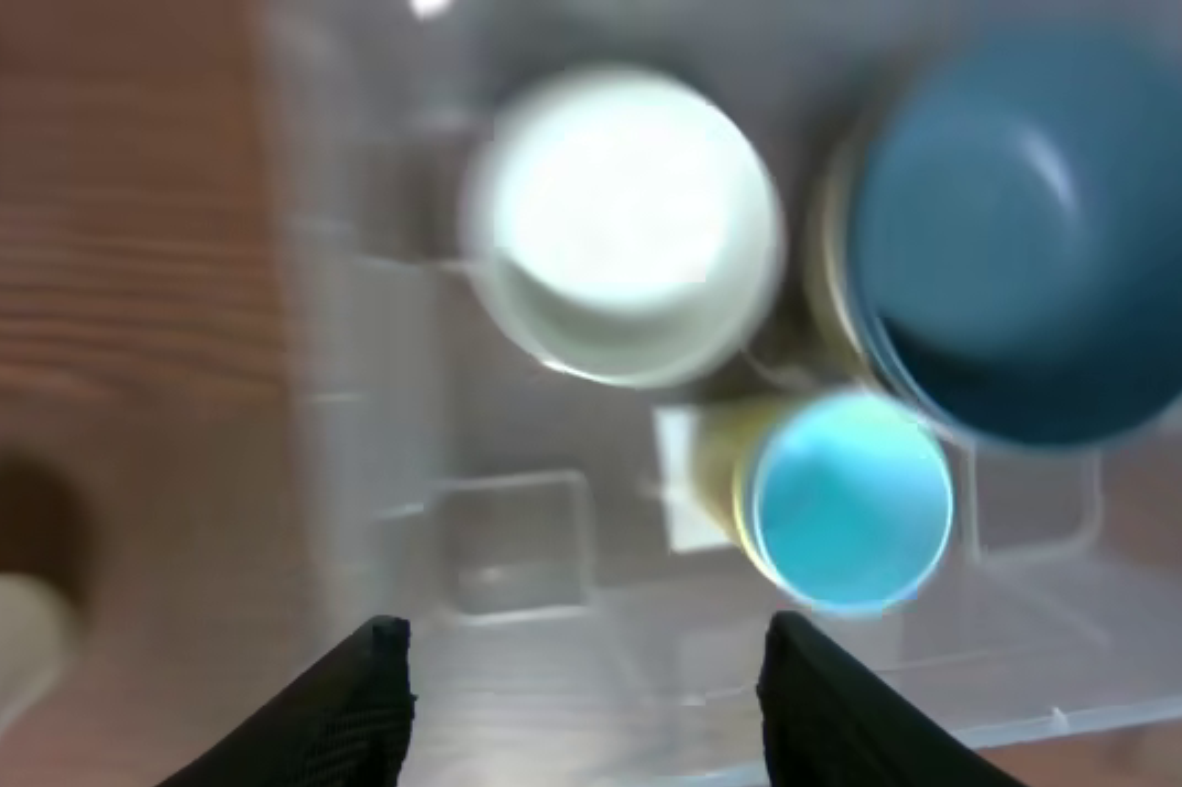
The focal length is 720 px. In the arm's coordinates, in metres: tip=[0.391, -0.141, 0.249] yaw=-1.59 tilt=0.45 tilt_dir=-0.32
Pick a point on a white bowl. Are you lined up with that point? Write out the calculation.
White bowl: pixel (620, 201)
Where the gripper would land: (490, 453)
Error right in the picture ≈ 0.056 m
Error up in the picture ≈ 0.117 m
Picture right, in the arm's axes = (cos(yaw), sin(yaw)) = (cos(-1.59), sin(-1.59)) = (-0.019, -1.000)
Picture up, in the arm's axes = (-sin(yaw), cos(yaw)) = (1.000, -0.019)
Move = error right × picture right + error up × picture up = 0.056 × (-0.019, -1.000) + 0.117 × (1.000, -0.019) = (0.116, -0.058) m
Target = tip + move = (0.391, -0.141) + (0.116, -0.058) = (0.507, -0.199) m
Distance to move = √(0.116² + (-0.058)²) = 0.130 m
Lined up (within 0.02 m)? 0.130 ≥ 0.02, so no
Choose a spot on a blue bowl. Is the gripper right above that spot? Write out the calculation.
Blue bowl: pixel (1052, 210)
Where the gripper would land: (490, 453)
Error right in the picture ≈ 0.263 m
Error up in the picture ≈ 0.119 m
Picture right, in the arm's axes = (cos(yaw), sin(yaw)) = (cos(-1.59), sin(-1.59)) = (-0.019, -1.000)
Picture up, in the arm's axes = (-sin(yaw), cos(yaw)) = (1.000, -0.019)
Move = error right × picture right + error up × picture up = 0.263 × (-0.019, -1.000) + 0.119 × (1.000, -0.019) = (0.114, -0.265) m
Target = tip + move = (0.391, -0.141) + (0.114, -0.265) = (0.505, -0.406) m
Distance to move = √(0.114² + (-0.265)²) = 0.288 m
Lined up (within 0.02 m)? 0.288 ≥ 0.02, so no
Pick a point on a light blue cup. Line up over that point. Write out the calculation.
Light blue cup: pixel (852, 481)
Where the gripper would land: (490, 453)
Error right in the picture ≈ 0.146 m
Error up in the picture ≈ -0.004 m
Picture right, in the arm's axes = (cos(yaw), sin(yaw)) = (cos(-1.59), sin(-1.59)) = (-0.019, -1.000)
Picture up, in the arm's axes = (-sin(yaw), cos(yaw)) = (1.000, -0.019)
Move = error right × picture right + error up × picture up = 0.146 × (-0.019, -1.000) + (-0.004) × (1.000, -0.019) = (-0.007, -0.146) m
Target = tip + move = (0.391, -0.141) + (-0.007, -0.146) = (0.384, -0.287) m
Distance to move = √((-0.007)² + (-0.146)²) = 0.146 m
Lined up already (within 0.02 m)? 0.146 ≥ 0.02, so no
